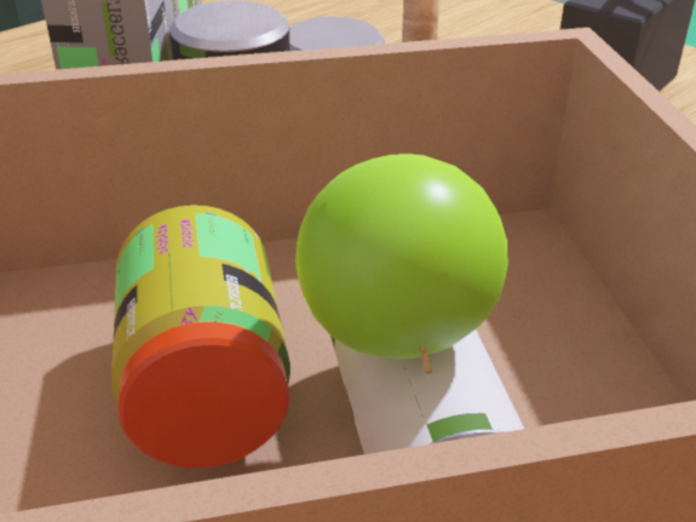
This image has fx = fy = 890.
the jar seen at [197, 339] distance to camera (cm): 35
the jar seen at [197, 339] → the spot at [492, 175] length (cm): 26
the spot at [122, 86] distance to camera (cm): 47
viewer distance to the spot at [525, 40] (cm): 50
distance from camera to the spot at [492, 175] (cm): 55
